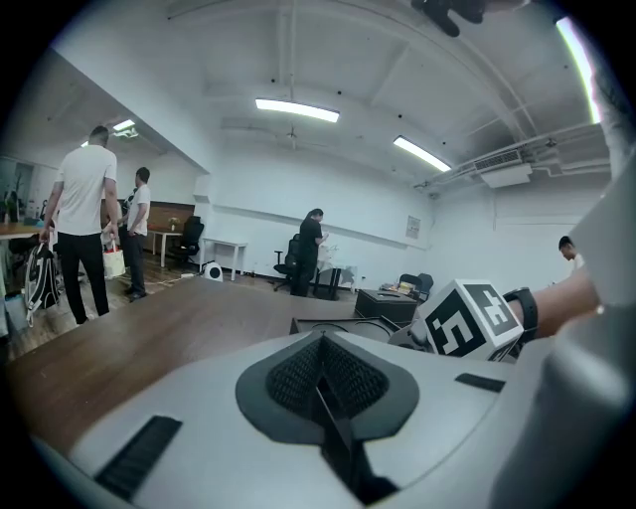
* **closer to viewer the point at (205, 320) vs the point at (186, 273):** the point at (205, 320)
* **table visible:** yes
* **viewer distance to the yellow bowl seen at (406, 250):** not in this picture
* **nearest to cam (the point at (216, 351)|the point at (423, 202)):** the point at (216, 351)
